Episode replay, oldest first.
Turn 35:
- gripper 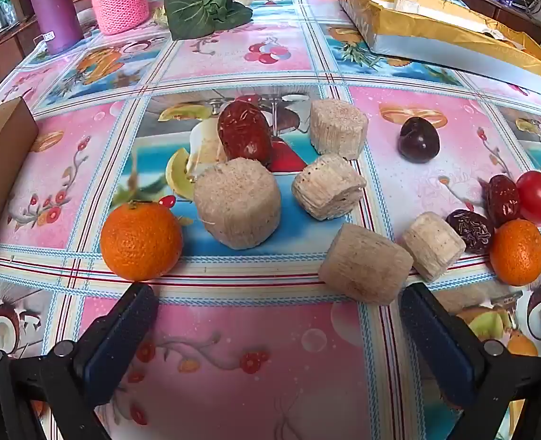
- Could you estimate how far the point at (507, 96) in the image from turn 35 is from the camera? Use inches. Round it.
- 8 inches
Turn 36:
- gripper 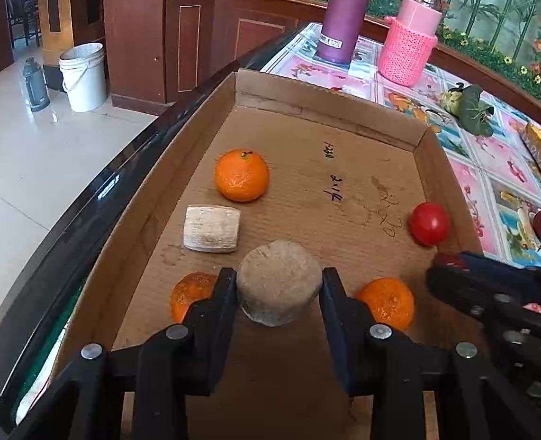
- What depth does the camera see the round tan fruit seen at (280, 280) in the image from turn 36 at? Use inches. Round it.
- 4 inches
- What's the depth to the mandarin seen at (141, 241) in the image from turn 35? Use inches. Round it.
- 4 inches
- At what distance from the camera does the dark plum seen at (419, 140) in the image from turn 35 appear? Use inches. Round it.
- 6 inches
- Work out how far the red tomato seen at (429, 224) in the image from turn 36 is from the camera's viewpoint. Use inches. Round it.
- 7 inches
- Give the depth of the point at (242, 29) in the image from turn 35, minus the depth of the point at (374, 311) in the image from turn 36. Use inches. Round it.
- 5 inches
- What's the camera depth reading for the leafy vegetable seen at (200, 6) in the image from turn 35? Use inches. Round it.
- 10 inches
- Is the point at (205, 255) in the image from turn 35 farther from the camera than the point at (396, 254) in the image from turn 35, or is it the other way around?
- The point at (205, 255) in the image from turn 35
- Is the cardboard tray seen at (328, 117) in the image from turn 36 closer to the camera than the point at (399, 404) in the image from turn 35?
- No
